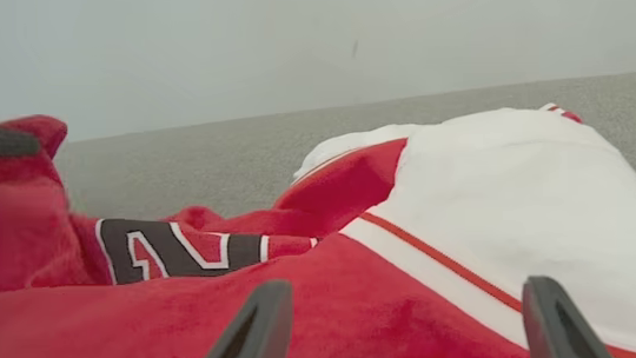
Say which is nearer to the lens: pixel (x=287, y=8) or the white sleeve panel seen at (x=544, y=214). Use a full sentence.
Pixel (x=287, y=8) and the white sleeve panel seen at (x=544, y=214) differ in depth, and the closer of them is the white sleeve panel seen at (x=544, y=214).
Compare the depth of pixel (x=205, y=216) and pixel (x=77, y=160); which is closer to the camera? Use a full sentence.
Between pixel (x=205, y=216) and pixel (x=77, y=160), the one that comes first in depth is pixel (x=205, y=216).
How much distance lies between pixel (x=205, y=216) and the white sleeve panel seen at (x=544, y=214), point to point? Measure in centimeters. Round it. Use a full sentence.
distance from pixel (x=205, y=216) to the white sleeve panel seen at (x=544, y=214) is roughly 15 cm
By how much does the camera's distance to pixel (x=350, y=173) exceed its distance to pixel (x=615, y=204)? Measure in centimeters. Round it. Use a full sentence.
Behind pixel (x=615, y=204), at a greater camera distance, sits pixel (x=350, y=173), by 7 cm.
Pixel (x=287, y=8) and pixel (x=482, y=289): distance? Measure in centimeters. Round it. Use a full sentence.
The distance separating pixel (x=287, y=8) and pixel (x=482, y=289) is roughly 52 cm.
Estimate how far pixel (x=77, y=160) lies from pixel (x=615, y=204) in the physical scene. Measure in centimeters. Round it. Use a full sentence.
Measured point to point, pixel (x=615, y=204) and pixel (x=77, y=160) are 41 cm apart.
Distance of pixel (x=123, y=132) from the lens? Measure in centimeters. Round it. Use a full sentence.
The camera sees pixel (x=123, y=132) at a depth of 77 cm.
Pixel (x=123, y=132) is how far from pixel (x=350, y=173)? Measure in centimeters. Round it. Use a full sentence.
Measured point to point, pixel (x=350, y=173) and pixel (x=123, y=132) are 57 cm apart.
